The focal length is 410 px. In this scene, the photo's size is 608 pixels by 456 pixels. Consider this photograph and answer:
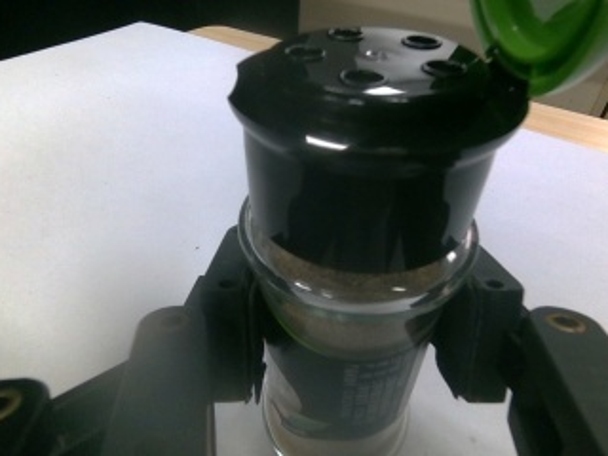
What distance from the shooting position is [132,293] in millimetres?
160

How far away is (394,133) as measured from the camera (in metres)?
0.042

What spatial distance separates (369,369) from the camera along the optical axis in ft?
0.212

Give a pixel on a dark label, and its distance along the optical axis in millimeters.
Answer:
(350, 390), 68 millimeters

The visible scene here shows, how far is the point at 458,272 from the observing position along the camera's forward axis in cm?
6.1

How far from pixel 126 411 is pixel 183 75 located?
1.080ft

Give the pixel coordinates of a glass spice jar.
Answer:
(360, 285)

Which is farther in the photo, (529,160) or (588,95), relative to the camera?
(588,95)

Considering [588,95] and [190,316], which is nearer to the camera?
[190,316]

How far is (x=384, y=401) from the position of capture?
0.242 ft

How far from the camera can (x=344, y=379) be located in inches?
2.61

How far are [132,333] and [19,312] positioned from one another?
0.046 meters

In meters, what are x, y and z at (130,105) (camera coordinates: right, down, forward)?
(-0.123, -0.086, 0.290)

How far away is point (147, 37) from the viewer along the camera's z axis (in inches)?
16.23

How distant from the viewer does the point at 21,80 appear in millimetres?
329

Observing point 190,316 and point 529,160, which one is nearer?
point 190,316

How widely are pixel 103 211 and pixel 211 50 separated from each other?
0.241m

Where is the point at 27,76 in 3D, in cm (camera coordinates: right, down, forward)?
(-22.6, -12.4, 33.6)

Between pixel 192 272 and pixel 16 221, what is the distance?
9.7cm
